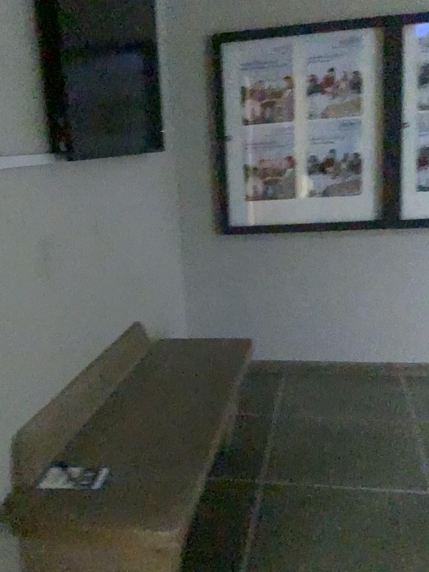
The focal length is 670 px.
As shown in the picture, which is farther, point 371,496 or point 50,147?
point 371,496

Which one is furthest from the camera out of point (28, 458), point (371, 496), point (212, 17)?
point (212, 17)

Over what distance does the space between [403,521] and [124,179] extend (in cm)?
192

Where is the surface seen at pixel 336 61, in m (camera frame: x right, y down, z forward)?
(0.66, -1.23, 3.74)

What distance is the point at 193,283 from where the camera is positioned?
416 cm

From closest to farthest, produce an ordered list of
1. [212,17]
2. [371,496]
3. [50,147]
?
[50,147], [371,496], [212,17]

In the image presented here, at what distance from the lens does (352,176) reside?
3856mm

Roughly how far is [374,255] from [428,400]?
87cm

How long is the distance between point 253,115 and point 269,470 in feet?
6.58

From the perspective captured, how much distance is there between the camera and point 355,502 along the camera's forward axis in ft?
8.84

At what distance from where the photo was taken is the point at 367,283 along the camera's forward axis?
3.99 meters

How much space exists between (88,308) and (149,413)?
56 centimetres

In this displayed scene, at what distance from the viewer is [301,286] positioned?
160 inches

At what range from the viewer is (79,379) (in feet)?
8.62

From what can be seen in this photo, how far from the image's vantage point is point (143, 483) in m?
1.97

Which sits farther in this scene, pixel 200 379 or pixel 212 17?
pixel 212 17

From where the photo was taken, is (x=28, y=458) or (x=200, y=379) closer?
(x=28, y=458)

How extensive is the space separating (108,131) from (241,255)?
4.97 ft

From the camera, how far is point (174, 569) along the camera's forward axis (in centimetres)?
223

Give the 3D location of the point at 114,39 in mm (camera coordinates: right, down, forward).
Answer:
(-423, -1042, 2844)

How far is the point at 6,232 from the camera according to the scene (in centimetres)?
204

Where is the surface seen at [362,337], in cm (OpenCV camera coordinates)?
(88, 31, 407)

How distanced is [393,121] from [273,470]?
2002 millimetres
